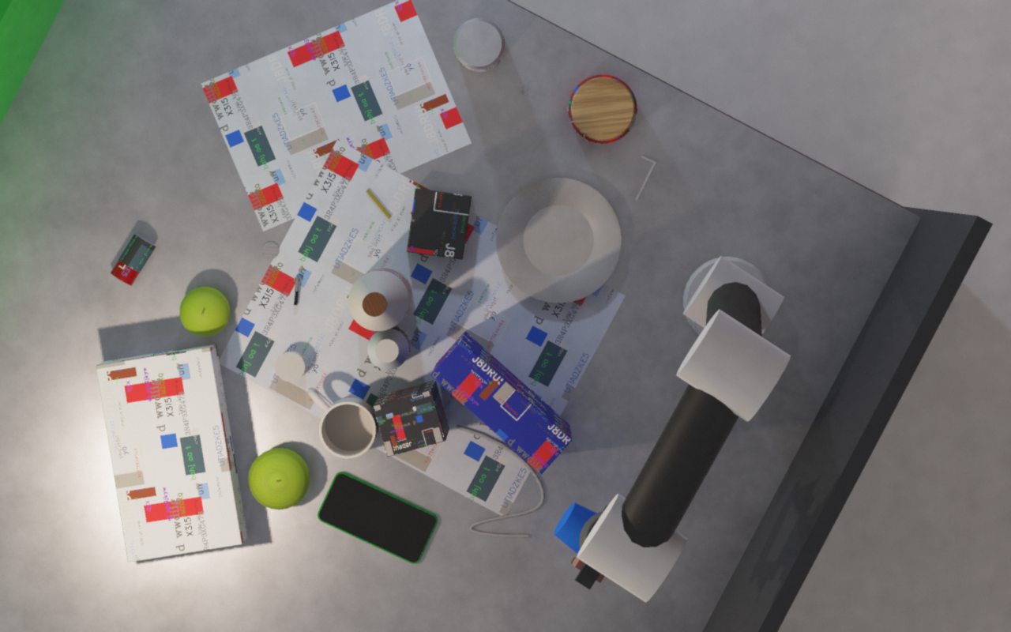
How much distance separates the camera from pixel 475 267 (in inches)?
196.01

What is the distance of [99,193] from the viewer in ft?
16.334

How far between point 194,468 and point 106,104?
496 mm

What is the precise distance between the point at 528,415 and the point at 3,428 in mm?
748

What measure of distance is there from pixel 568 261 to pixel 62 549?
2.516ft

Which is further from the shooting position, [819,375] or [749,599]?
[819,375]

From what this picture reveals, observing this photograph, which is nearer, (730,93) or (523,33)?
(523,33)

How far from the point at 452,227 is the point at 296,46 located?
0.314 metres

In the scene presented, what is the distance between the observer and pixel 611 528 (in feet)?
14.274

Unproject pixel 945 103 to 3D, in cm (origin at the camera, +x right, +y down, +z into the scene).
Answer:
(65.1, -31.3, 560.4)

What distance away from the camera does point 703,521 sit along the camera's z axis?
499.1 centimetres

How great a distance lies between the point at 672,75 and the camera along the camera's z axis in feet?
18.389

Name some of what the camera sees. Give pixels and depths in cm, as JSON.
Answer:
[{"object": "phone", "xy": [377, 517], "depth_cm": 498.5}, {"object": "box", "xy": [438, 223], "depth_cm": 494.8}]

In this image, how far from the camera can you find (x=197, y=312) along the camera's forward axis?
4.924 metres

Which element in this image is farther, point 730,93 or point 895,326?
point 730,93

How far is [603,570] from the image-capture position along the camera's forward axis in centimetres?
437.5

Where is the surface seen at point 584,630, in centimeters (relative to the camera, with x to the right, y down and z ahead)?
(10.5, 41.4, 499.8)

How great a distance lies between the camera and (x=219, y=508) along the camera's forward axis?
4.894m
